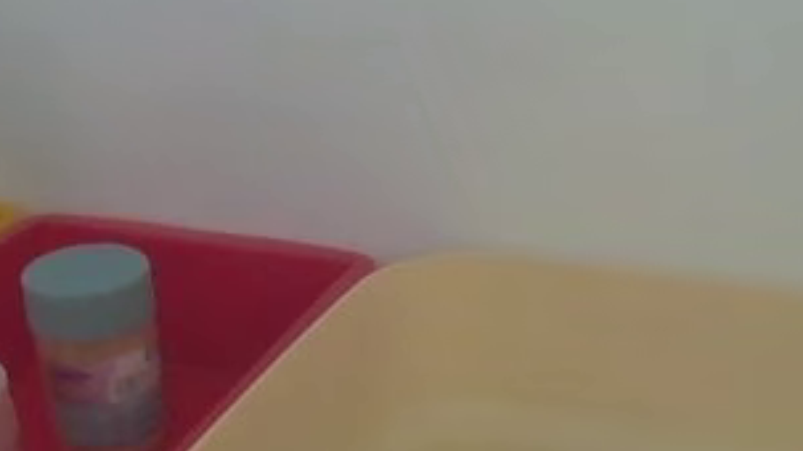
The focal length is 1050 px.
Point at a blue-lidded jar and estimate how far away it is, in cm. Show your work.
Pixel: (86, 293)
Edges: (42, 364), (157, 345)
Span in pixels = sqrt((157 - 42)^2 + (364 - 345)^2) = 117 px
Physical span ≈ 4.4 cm
Distance from the camera = focal length * physical span / span in pixels = 1050 * 4.4 / 117 = 39.5 cm
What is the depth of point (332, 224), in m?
0.458
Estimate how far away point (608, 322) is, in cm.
41.3
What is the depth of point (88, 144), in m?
0.484
